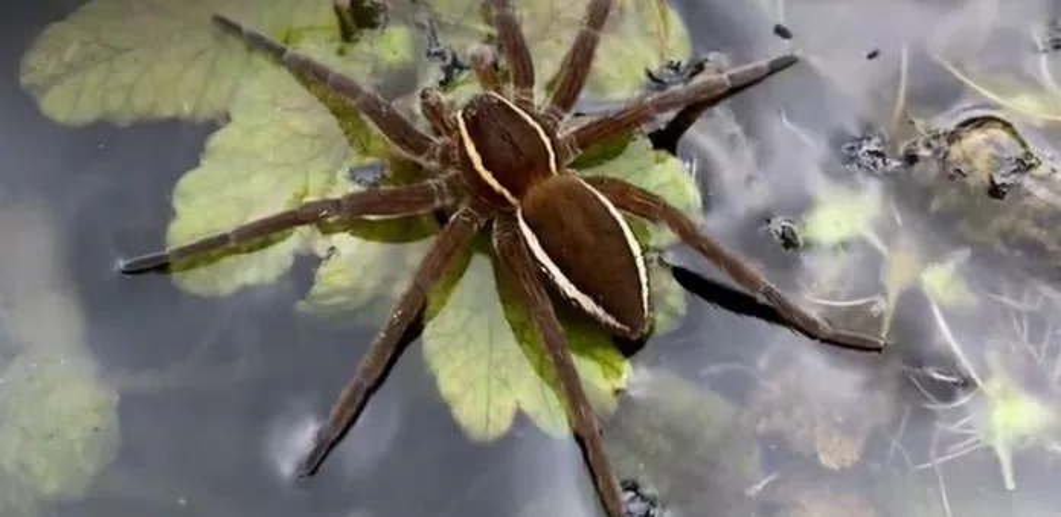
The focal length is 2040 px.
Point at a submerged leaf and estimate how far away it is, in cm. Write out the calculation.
Location: (267, 173)
Edge pixels: (191, 292), (398, 29)
Size in pixels = √((398 - 191)² + (292 - 29)²) = 335 px
Physical size ≈ 2.3 cm
Depth = focal length · physical size / size in pixels = 2040 · 2.3 / 335 = 14.0 cm
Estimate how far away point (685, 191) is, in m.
0.142
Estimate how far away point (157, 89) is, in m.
0.143
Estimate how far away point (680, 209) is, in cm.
14.0
